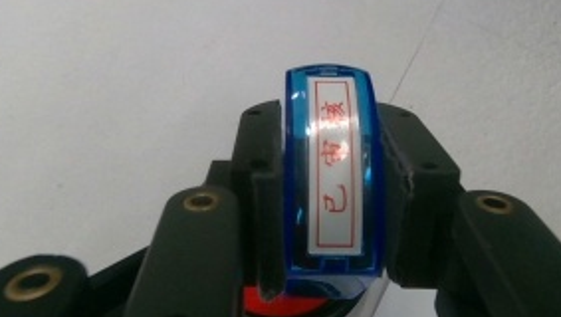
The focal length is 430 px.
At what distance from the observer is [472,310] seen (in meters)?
0.07

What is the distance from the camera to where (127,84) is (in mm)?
193

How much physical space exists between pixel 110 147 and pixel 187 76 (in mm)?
46

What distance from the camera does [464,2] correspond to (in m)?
0.23

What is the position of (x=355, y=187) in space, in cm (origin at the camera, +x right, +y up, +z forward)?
(1.7, -0.7, 9.7)

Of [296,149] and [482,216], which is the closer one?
[482,216]

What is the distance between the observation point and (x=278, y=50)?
206mm

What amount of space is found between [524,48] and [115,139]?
200 mm

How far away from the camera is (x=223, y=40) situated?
0.21 metres

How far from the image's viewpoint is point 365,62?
0.673 ft

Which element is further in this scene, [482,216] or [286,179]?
[286,179]

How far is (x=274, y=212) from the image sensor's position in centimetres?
8.6

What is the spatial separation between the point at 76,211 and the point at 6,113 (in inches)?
2.21

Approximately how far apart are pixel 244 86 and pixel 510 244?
0.482ft

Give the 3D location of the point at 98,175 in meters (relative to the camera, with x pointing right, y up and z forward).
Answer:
(-0.072, -0.007, 0.172)

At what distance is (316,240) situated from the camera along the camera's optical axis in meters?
0.10
